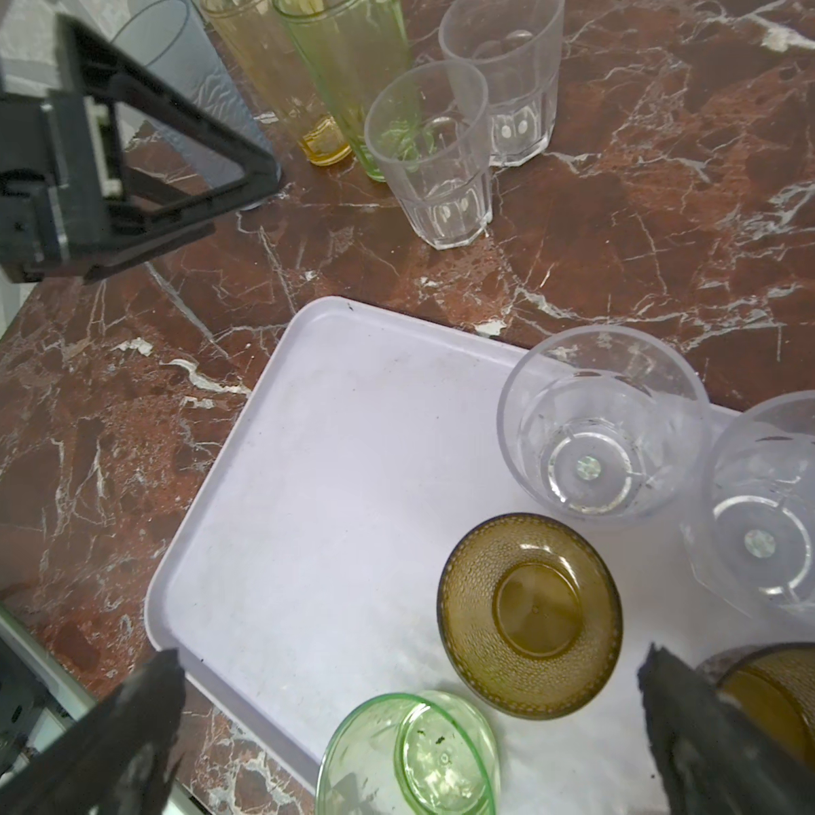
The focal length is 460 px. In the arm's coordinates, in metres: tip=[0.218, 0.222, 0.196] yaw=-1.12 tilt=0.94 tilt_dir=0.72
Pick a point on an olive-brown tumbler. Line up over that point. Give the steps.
Olive-brown tumbler: pixel (530, 620)
Where the gripper would land: (513, 647)
Gap right in the image ≈ 0.011 m
Gap up in the image ≈ 0.013 m
Image right, in the arm's axes = (cos(yaw), sin(yaw)) = (cos(-1.12), sin(-1.12)) = (0.436, -0.900)
Image up, in the arm's axes = (-sin(yaw), cos(yaw)) = (0.900, 0.436)
Move = gap right * image right + gap up * image up = 0.011 * (0.436, -0.900) + 0.013 * (0.900, 0.436) = (0.016, -0.004) m
New position = tip + move = (0.218, 0.222) + (0.016, -0.004) = (0.234, 0.218) m
Length of the move = sqrt(0.016^2 + (-0.004)^2) = 0.016 m
Lined up to begin with (within 0.02 m)? 0.016 < 0.02, so yes
